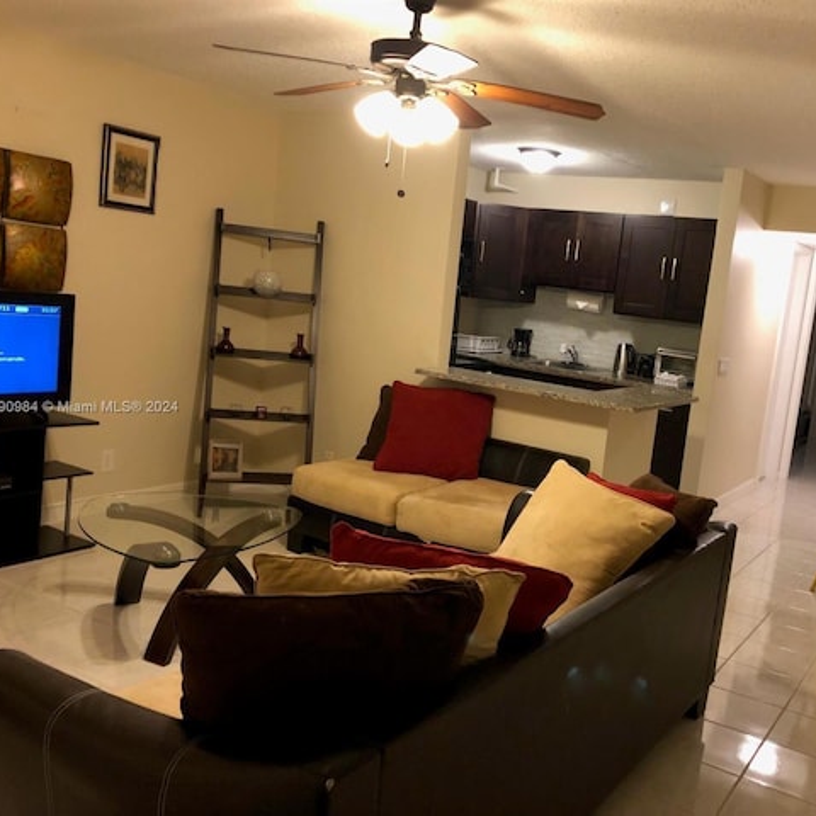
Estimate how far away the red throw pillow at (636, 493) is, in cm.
267.6
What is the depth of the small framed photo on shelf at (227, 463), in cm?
514.1
